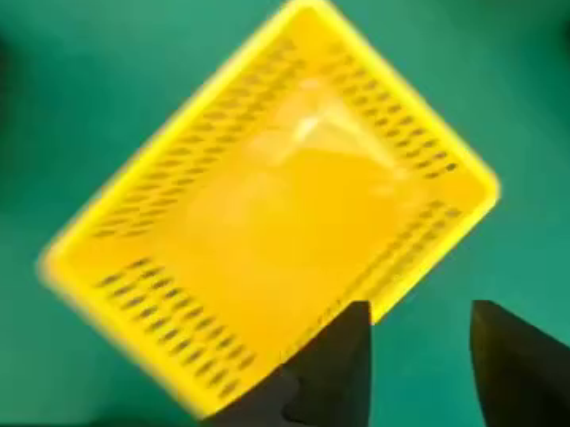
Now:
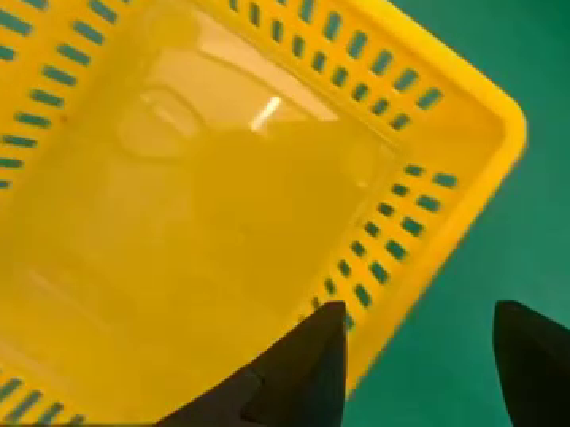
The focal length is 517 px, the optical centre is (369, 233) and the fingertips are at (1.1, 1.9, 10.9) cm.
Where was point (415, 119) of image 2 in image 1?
[439, 175]
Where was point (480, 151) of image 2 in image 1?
[467, 201]
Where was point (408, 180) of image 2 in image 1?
[431, 210]
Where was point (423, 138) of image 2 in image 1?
[442, 186]
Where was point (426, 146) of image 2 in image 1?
[443, 192]
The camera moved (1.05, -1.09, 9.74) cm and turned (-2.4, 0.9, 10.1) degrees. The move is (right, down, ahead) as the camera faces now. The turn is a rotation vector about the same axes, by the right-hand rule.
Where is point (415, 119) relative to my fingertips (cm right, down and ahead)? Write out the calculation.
In image 1: (439, 175)
Lens distortion: small
Without the rotation = (439, 175) rotated by (2.4, -0.9, -10.1) degrees = (418, 142)
Parallax in y = 142 − 119 = 23 px
Pixels from centre = 142 − 233 = -91 px
Depth = (focal length × move down − pixels from centre × move ahead) ÷ parallax = (517 × (-1.09) − (-91) × 9.74) ÷ 23 = (-563.53 − (-886.34)) ÷ 23 = 322.81 ÷ 23 = 14.0 cm
Right of the camera = (x − centre x) × depth ÷ focal length = (415 − 369) × 14.0 ÷ 517 = 1.2 cm
Down from the camera = (y − centre y) × depth ÷ focal length = (119 − 233) × 14.0 ÷ 517 = -3.1 cm
Offset = (right, down, depth) − fingertips = (1.2, -3.1, 14.0) − (1.1, 1.9, 10.9) = (0.1, -5.0, 3.1) cm
Between the fingers? no
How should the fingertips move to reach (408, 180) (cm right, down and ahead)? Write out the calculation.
In image 1: (431, 210)
Lens distortion: small
Without the rotation = (431, 210) rotated by (2.4, -0.9, -10.1) degrees = (416, 179)
Parallax in x = 416 − 408 = 8 px, too small to triangulate
Depth ≈ 14.9 cm
Right of the camera = (x − centre x) × depth ÷ focal length = (408 − 369) × 14.9 ÷ 517 = 1.1 cm
Down from the camera = (y − centre y) × depth ÷ focal length = (180 − 233) × 14.9 ÷ 517 = -1.5 cm
Offset = (right, down, depth) − fingertips = (1.1, -1.5, 14.9) − (1.1, 1.9, 10.9) = (0.0, -3.4, 4.0) cm
Between the fingers? no
